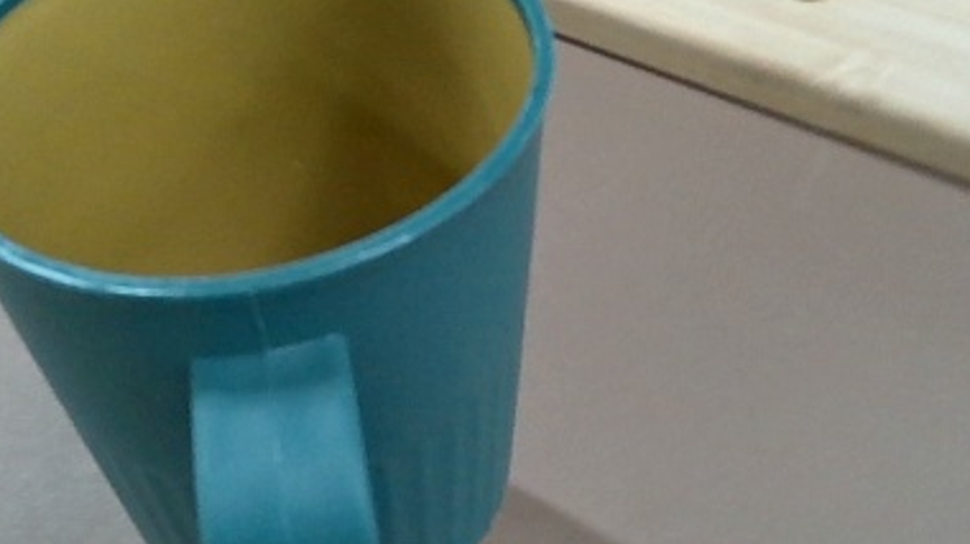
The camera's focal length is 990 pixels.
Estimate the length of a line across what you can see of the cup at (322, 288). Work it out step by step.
True size ≈ 6.9 cm
Opposite edges: (83, 436), (537, 156)
Size in pixels = √((537 - 83)² + (436 - 156)²) = 533 px
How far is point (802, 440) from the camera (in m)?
0.235
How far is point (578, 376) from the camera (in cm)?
25.3
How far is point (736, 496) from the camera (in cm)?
22.9
